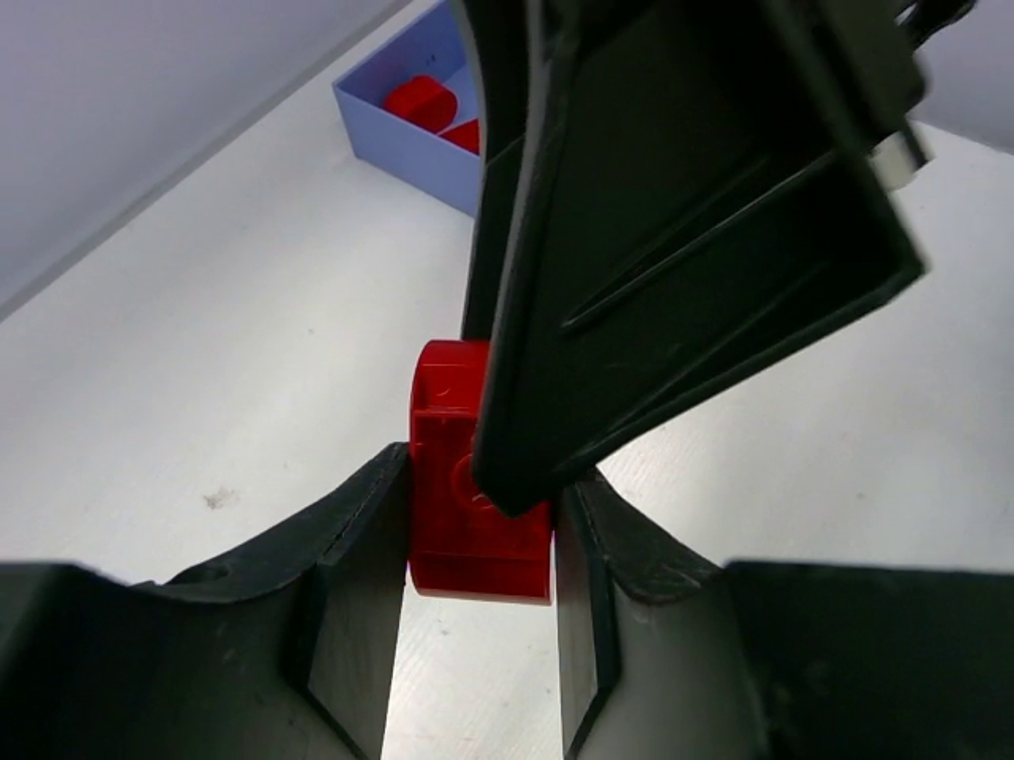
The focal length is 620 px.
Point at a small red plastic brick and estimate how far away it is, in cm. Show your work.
Position in the image: (420, 102)
Endpoints: (396, 87), (453, 116)
Span in pixels = sqrt((453 - 396)**2 + (116 - 87)**2) = 64 px
True span ~ 5.6 cm
Distance from the camera = focal length * true span / span in pixels = 620 * 5.6 / 64 = 54.2 cm
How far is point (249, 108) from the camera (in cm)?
62.2
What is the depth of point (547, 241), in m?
0.095
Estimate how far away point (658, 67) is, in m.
0.086
